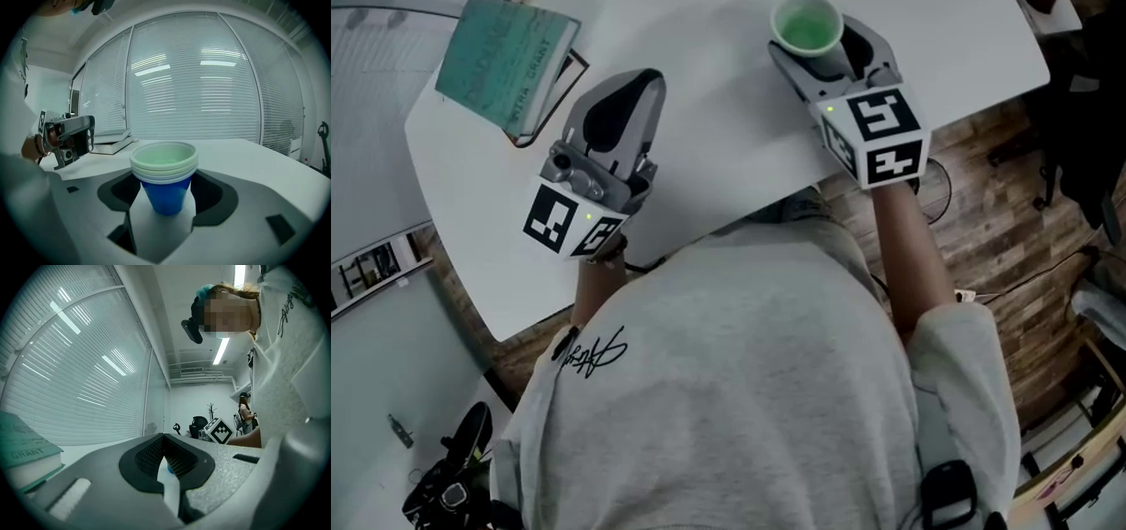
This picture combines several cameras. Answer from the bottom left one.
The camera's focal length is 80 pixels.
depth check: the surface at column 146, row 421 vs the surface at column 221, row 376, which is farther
surface at column 221, row 376

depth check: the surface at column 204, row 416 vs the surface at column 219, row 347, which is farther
surface at column 204, row 416

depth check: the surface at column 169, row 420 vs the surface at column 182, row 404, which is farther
surface at column 182, row 404

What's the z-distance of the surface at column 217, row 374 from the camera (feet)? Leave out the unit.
9.6

